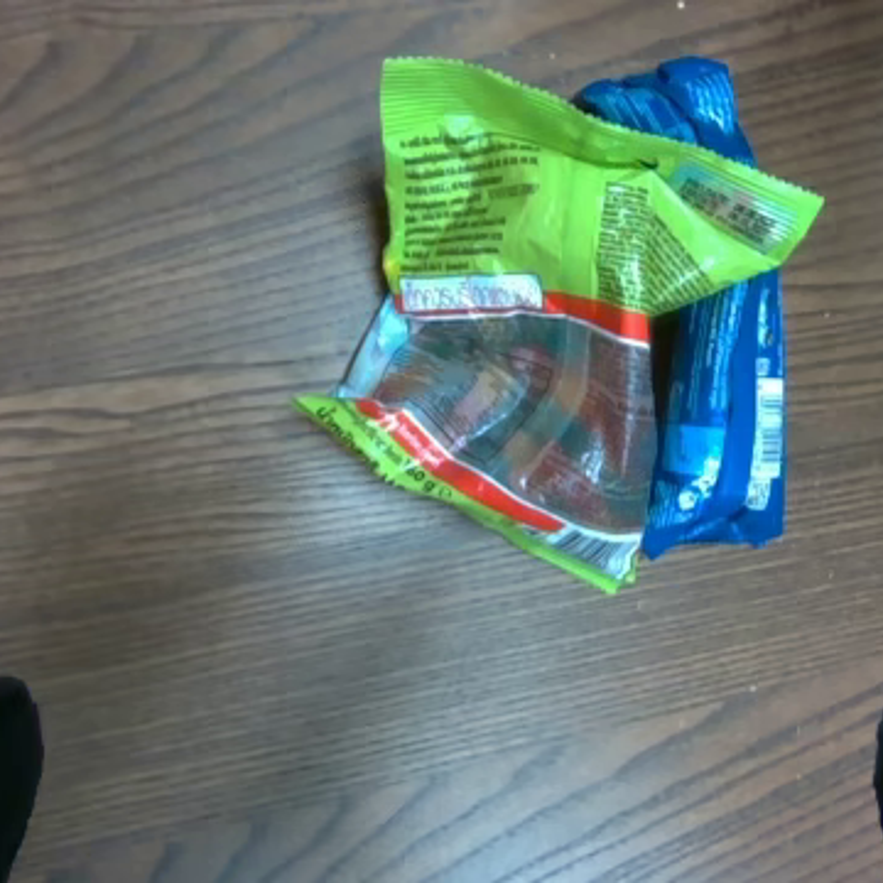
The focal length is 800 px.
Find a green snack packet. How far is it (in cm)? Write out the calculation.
Location: (572, 221)
Endpoints: (424, 490), (607, 127)
Span in pixels = √((607 - 424)² + (490 - 127)²) = 407 px
Actual span ≈ 12.7 cm
Depth = focal length · actual span / span in pixels = 800 · 12.7 / 407 = 25.0 cm
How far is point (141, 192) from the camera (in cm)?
28.1
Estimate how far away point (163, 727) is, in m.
0.276
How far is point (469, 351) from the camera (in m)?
0.279
